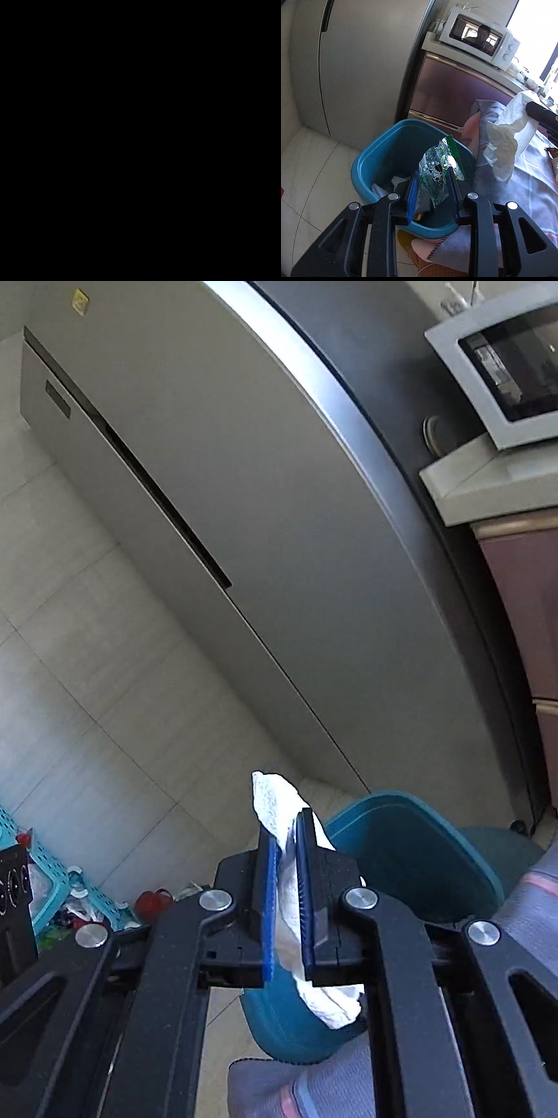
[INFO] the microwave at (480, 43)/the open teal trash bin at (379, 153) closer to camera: open teal trash bin
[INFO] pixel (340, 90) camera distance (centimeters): 59.8
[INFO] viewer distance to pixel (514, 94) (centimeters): 52.1
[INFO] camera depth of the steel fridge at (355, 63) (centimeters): 48.5
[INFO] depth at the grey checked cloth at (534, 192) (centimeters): 16.1
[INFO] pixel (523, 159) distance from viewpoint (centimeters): 21.4
